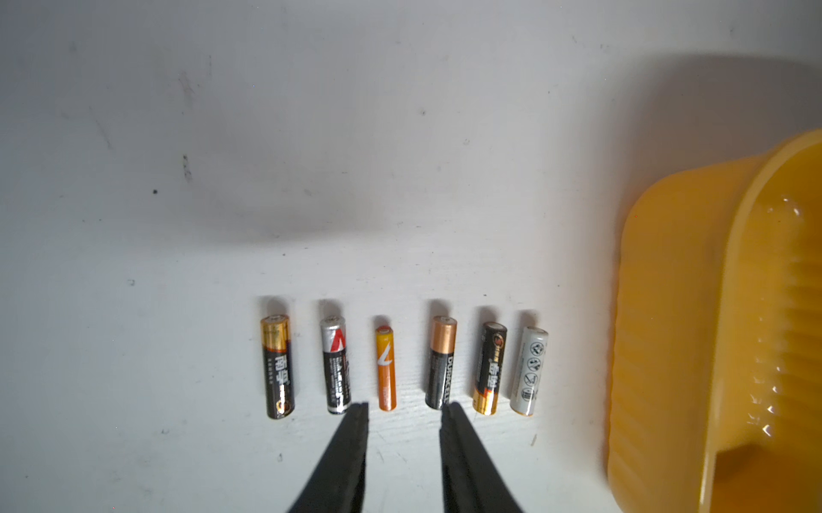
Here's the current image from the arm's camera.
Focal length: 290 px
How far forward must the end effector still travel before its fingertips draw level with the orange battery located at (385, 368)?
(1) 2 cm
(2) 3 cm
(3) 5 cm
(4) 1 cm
(3) 5 cm
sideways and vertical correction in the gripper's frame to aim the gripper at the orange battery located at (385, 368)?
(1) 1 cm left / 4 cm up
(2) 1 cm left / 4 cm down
(2) 1 cm left / 4 cm down
